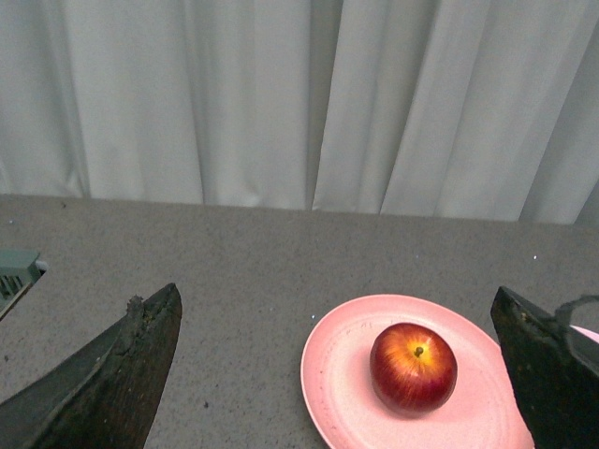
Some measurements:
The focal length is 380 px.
Does the apple lie on the left-hand or right-hand side of the gripper?
Answer: right
How far is the apple beyond where the jaws currently end, along the gripper axis (inches)?
Answer: 6 inches
distance left right from fingers to the plate at <479, 416> (inches)?
Answer: right 7 inches
